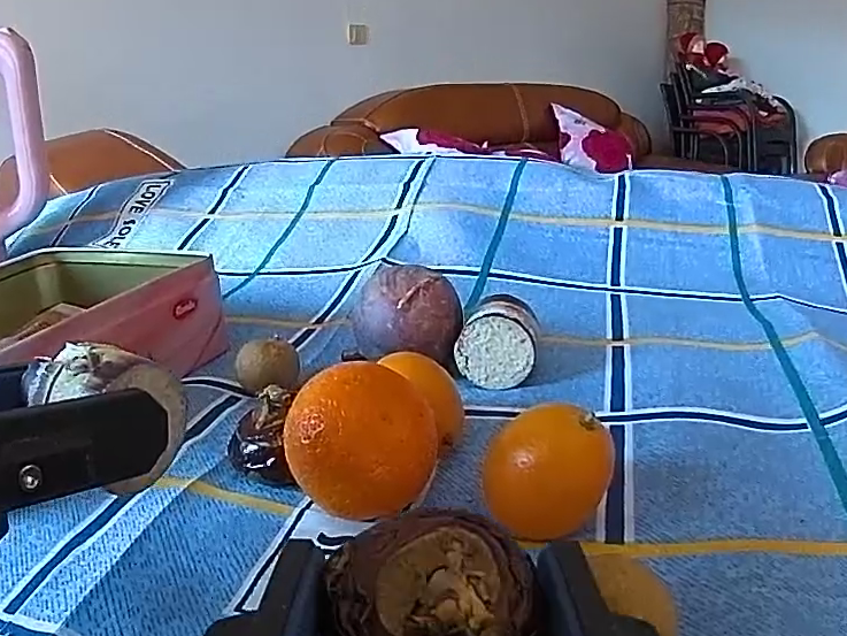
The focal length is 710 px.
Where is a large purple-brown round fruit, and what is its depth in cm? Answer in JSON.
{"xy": [408, 316], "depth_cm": 28.3}
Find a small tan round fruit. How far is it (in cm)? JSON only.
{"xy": [263, 361], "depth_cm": 28.4}
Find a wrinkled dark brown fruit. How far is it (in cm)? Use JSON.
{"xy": [263, 429], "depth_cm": 22.4}
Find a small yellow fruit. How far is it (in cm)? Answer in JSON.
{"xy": [641, 595], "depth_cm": 14.5}
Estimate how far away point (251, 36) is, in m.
2.437
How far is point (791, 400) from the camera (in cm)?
25.9
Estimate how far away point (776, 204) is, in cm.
43.8
